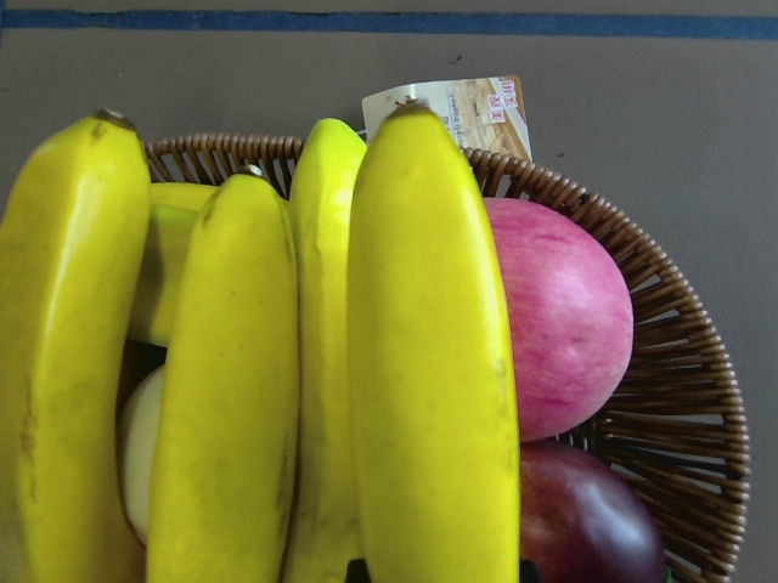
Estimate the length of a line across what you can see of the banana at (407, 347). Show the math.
True size ~ 3.3 cm
Edge pixels: (349, 351), (509, 341)
Apparent size = sqrt((509 - 349)**2 + (351 - 341)**2) = 160 px
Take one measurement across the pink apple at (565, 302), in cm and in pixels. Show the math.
True size ~ 6.6 cm
Edge pixels: (551, 210), (583, 419)
Apparent size = sqrt((583 - 551)**2 + (419 - 210)**2) = 211 px
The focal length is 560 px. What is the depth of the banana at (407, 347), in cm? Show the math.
Depth = focal length * true size / apparent size = 560 * 3.3 / 160 = 11.6 cm
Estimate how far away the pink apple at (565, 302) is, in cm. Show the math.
Depth = focal length * true size / apparent size = 560 * 6.6 / 211 = 17.5 cm
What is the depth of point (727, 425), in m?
0.194
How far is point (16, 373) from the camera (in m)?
0.152
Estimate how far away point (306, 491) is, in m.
0.156
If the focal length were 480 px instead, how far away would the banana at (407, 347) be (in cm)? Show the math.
Depth = focal length * true size / apparent size = 480 * 3.3 / 160 = 9.9 cm
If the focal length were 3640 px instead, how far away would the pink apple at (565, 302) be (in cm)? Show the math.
Depth = focal length * true size / apparent size = 3640 * 6.6 / 211 = 113.9 cm
